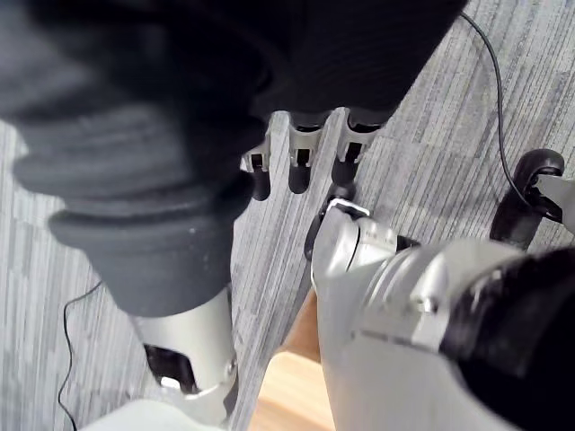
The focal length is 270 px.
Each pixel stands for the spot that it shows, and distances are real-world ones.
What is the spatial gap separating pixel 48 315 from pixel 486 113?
1217 millimetres

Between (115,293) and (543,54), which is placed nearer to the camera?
(115,293)

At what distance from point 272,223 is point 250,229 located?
0.185ft

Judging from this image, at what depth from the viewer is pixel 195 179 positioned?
0.05m

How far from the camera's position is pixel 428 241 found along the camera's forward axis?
524mm

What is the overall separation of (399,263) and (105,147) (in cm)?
10.9

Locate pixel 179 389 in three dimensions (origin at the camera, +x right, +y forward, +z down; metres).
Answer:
(-0.029, 0.076, 0.045)

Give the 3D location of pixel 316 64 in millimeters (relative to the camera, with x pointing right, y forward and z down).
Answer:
(8, 65, -39)

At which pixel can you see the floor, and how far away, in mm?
(423, 153), 509 mm

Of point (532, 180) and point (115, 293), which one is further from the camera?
point (532, 180)

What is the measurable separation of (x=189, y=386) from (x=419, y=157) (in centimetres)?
55.0

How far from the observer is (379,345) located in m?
0.10

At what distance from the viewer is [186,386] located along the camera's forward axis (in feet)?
0.25

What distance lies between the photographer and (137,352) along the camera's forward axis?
744mm

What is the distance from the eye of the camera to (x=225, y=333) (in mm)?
78

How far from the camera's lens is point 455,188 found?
503mm

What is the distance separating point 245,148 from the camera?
6.0 cm

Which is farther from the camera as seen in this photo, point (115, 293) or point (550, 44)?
point (550, 44)
